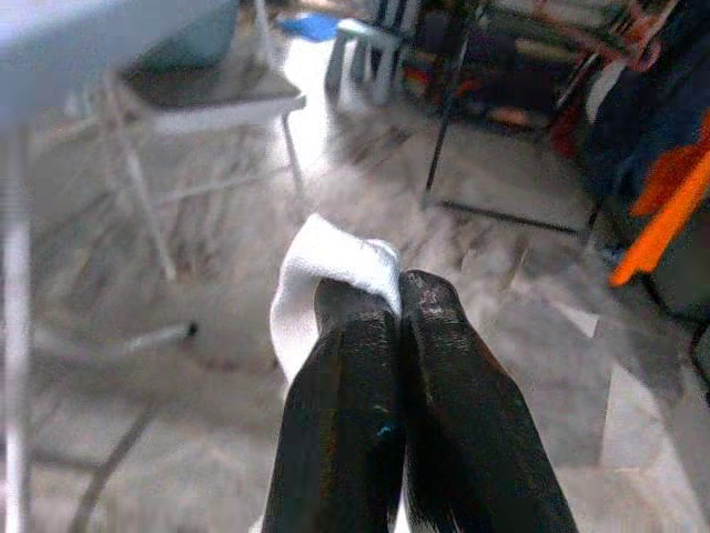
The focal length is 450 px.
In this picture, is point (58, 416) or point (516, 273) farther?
point (516, 273)

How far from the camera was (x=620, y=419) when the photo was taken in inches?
37.80

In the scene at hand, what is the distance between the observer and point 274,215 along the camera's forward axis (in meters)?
1.186

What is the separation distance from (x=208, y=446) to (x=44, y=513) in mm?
224

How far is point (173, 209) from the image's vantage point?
113.6 cm

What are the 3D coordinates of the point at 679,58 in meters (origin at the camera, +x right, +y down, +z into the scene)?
(0.580, -0.379, 0.809)

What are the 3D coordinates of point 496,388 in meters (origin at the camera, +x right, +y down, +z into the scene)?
(0.019, 0.016, 0.062)

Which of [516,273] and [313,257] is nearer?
[313,257]

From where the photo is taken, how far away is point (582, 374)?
102.5cm

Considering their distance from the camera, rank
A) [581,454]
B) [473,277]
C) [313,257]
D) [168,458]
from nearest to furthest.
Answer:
1. [313,257]
2. [168,458]
3. [581,454]
4. [473,277]

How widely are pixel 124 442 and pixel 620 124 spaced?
1.075 metres

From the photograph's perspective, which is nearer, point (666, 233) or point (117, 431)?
point (117, 431)

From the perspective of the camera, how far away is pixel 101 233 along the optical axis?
1025 mm

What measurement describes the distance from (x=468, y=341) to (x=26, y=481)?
0.665 metres

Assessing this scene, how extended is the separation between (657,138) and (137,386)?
3.417ft

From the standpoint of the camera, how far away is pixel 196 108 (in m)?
0.831

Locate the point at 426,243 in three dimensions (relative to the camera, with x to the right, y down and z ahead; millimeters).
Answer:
(191, -68, 1257)

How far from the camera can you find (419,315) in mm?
74

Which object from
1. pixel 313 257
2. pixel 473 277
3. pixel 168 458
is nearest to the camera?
pixel 313 257

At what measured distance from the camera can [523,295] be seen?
3.855 ft

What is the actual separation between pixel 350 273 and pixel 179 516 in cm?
72.4

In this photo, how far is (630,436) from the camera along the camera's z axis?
36.78 inches

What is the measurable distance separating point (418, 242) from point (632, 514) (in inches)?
29.57
